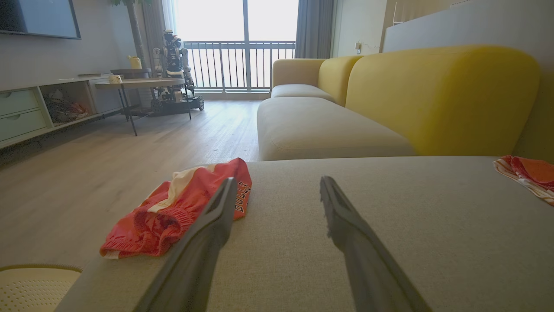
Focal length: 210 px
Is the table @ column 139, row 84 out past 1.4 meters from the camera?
yep
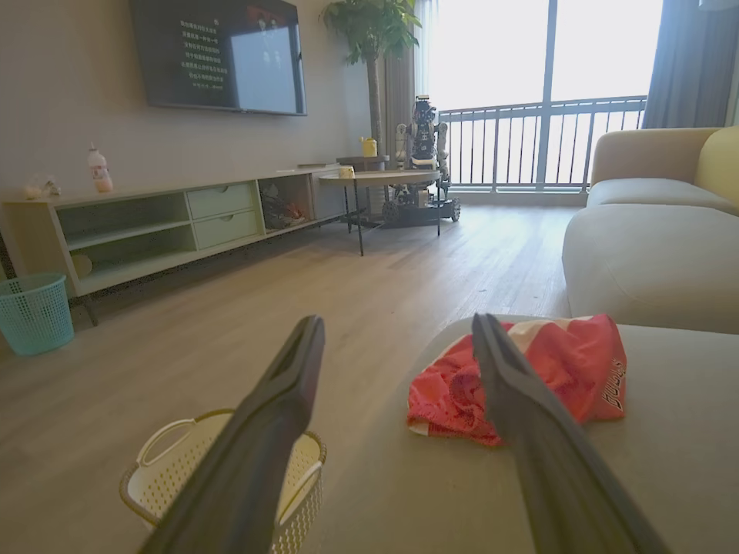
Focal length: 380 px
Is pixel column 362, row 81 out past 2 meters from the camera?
yep
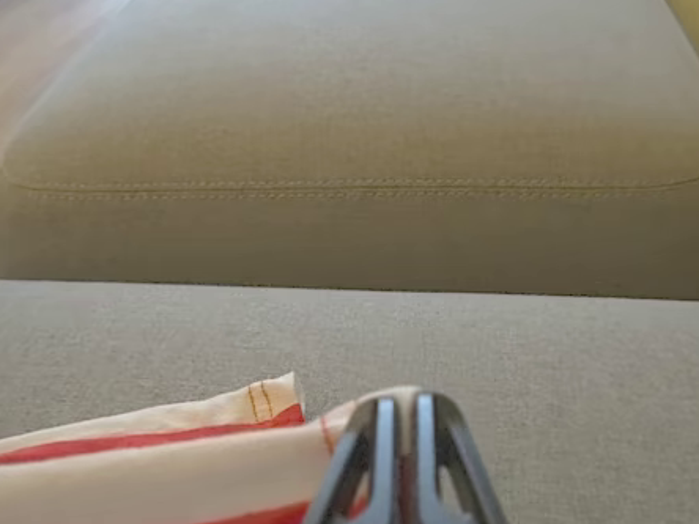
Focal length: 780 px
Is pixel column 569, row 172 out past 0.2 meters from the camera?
yep
